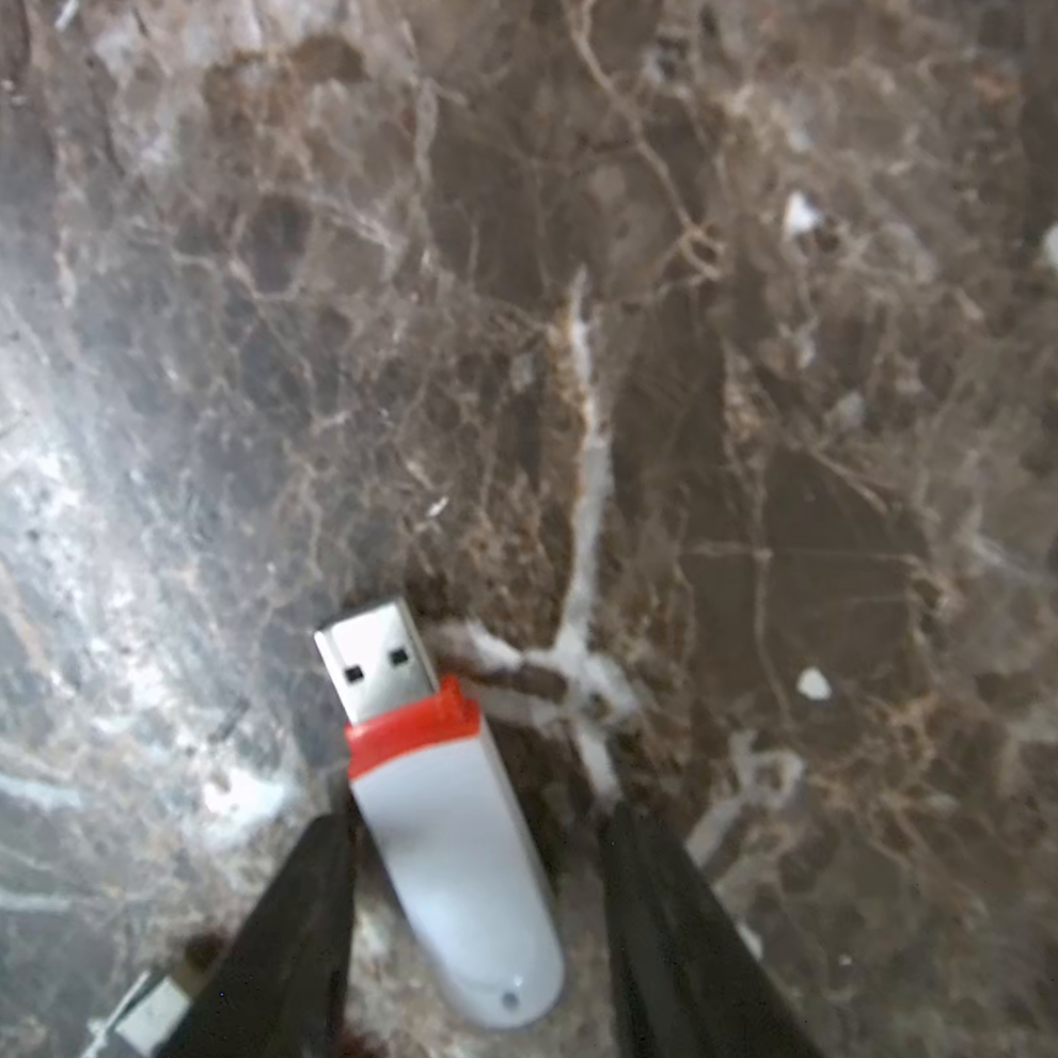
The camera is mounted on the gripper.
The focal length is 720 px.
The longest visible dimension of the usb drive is 0.056 metres.
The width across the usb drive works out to 0.019 metres.
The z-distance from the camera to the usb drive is 0.090 metres.
